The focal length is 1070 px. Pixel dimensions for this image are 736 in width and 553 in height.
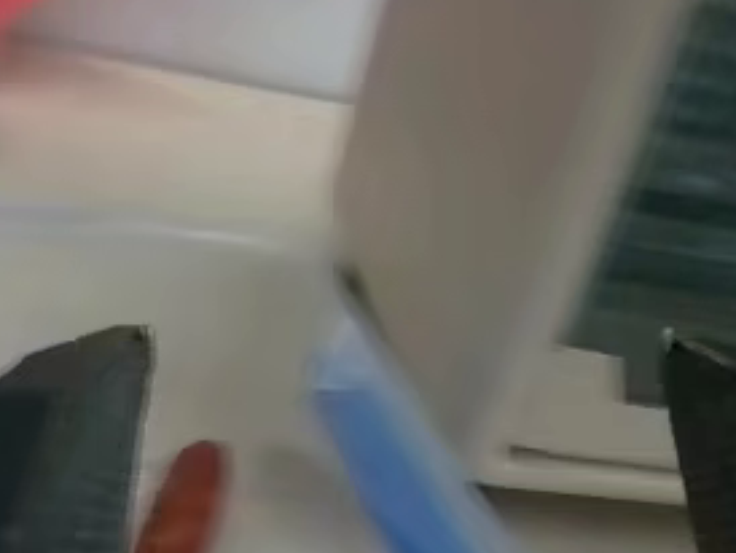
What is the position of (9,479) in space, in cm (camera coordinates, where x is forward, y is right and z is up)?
(6.9, -2.4, -1.3)

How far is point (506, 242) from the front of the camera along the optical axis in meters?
0.273

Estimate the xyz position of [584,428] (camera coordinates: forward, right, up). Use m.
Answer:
(0.275, 0.055, -0.039)

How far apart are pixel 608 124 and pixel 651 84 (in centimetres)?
1.3

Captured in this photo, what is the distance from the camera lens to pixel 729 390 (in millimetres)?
89

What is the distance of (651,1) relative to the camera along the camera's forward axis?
23.3cm

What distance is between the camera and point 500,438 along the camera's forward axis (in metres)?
0.275

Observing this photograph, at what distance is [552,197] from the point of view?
9.95 inches

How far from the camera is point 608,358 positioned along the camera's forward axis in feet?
0.878

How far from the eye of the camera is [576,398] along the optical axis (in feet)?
0.889

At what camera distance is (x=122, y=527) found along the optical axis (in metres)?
0.090

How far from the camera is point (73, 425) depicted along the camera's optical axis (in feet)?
0.256

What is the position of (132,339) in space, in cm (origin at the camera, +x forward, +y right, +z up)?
(9.9, -2.2, -0.6)
